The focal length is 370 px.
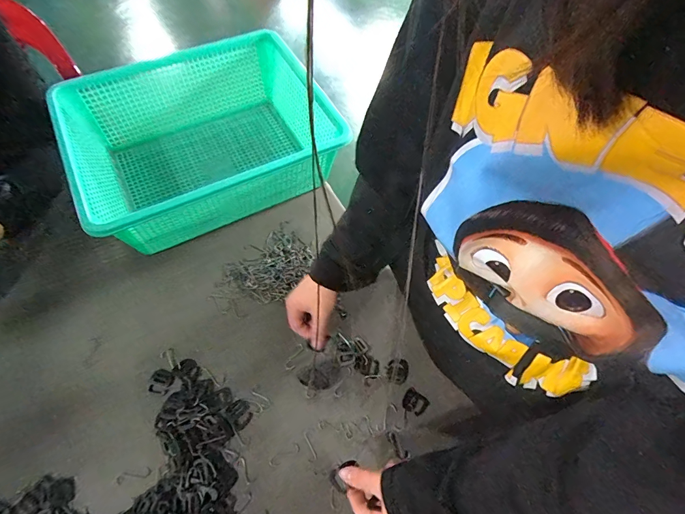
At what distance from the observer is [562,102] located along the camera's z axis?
156 millimetres

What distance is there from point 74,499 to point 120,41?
6.850ft

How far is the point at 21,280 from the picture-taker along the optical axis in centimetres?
52.8

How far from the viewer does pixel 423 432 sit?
1.540 feet

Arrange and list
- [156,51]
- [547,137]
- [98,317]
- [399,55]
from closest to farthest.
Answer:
[547,137]
[399,55]
[98,317]
[156,51]

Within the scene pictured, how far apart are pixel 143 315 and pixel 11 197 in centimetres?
26.5

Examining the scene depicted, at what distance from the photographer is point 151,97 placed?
635 millimetres

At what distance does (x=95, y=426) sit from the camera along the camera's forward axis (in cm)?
45.9

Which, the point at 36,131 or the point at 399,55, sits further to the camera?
the point at 36,131

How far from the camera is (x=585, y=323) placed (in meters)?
0.250

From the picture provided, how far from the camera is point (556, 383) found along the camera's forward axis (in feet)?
1.010

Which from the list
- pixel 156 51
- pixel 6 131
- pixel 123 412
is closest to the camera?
pixel 123 412

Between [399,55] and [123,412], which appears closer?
[399,55]

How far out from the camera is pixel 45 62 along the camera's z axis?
0.795 metres

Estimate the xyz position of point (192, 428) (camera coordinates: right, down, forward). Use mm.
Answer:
(-182, 208, 452)

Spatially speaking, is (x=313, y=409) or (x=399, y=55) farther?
(x=313, y=409)

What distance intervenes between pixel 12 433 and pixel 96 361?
111 mm

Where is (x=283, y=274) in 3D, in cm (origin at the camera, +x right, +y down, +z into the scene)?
(-8.8, 2.7, 55.6)

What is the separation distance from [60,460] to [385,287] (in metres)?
0.456

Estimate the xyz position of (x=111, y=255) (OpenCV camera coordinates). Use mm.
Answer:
(-356, -3, 574)

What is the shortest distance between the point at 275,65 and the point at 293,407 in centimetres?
60.9

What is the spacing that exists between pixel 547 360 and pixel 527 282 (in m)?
0.094

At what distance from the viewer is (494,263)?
0.834ft
